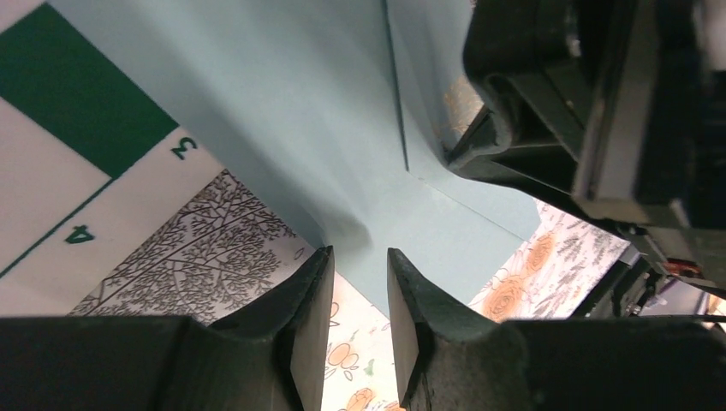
### Which one is less deep in the scene, pixel 343,396 or pixel 224,50?
[a] pixel 224,50
[b] pixel 343,396
[a]

### Which one is less deep in the scene, pixel 515,117 or pixel 116,110?
[a] pixel 515,117
[b] pixel 116,110
[a]

### Which one is less deep in the scene, pixel 229,56 or pixel 627,43?
[a] pixel 627,43
[b] pixel 229,56
[a]

### What distance is pixel 140,175 from the camera at?
[a] 22cm
[b] 10cm
[b]

### Could you tell me how far apart pixel 116,110 and pixel 343,396 really are?
[a] 7cm
[b] 11cm
[c] 17cm
[c]

### dist pixel 515,117 to pixel 627,43?
[a] 3cm
[b] 6cm
[c] 13cm
[a]

